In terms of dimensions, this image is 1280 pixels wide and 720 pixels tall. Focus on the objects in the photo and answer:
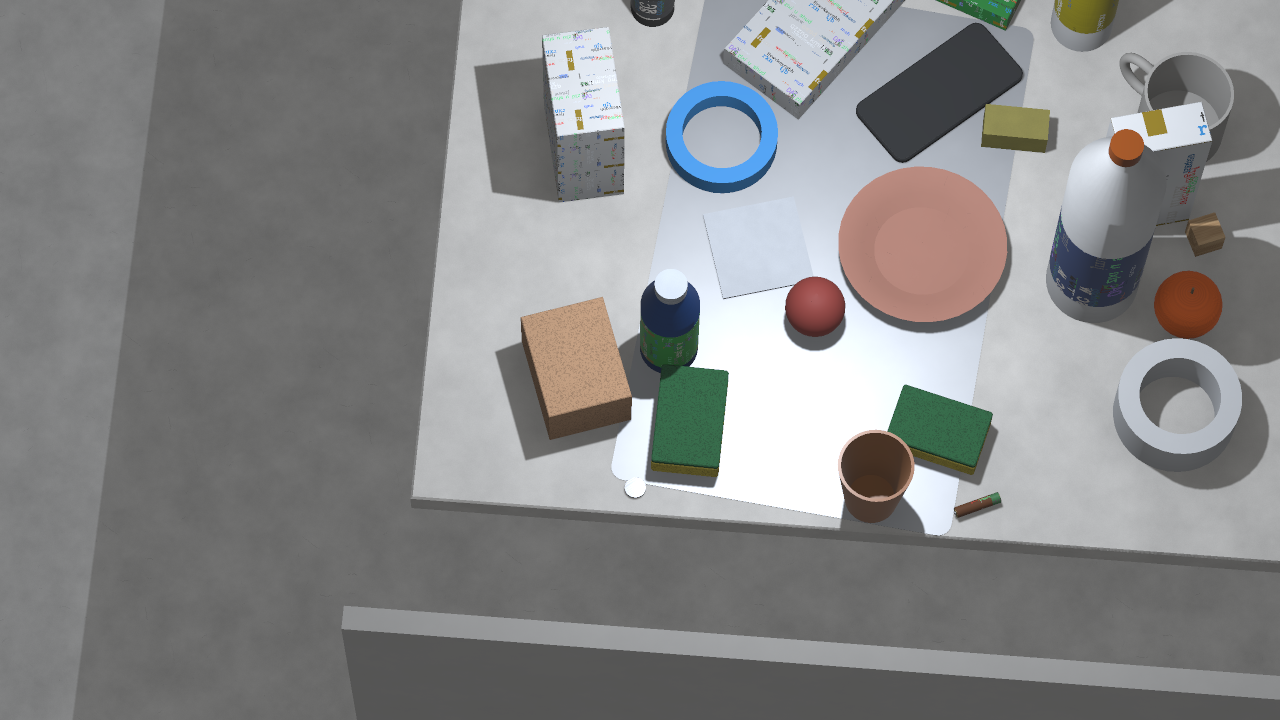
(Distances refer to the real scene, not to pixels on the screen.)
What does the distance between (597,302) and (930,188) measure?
349mm

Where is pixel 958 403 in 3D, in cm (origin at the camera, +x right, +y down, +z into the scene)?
(29.7, 4.1, 422.6)

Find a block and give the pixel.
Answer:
[1205, 234]

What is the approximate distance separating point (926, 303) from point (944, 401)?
10.8 centimetres

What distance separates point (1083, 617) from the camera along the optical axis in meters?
5.055

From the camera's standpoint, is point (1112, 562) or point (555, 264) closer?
point (555, 264)

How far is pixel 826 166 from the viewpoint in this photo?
14.251ft

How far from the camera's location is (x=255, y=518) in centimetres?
509.2

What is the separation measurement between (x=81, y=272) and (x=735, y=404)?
3.955ft

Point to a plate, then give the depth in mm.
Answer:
[922,244], 4310 mm

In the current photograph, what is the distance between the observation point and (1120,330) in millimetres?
4284

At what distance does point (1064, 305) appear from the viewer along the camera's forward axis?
427.4 cm

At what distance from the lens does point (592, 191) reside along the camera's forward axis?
4315mm

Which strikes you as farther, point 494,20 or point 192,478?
point 192,478

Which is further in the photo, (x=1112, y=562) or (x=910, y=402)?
(x=1112, y=562)

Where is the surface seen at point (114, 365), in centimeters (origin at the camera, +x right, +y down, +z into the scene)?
(-59.8, 0.6, 515.9)

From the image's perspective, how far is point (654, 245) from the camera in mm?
4313

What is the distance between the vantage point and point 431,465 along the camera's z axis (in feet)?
13.872

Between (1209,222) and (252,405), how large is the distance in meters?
1.307
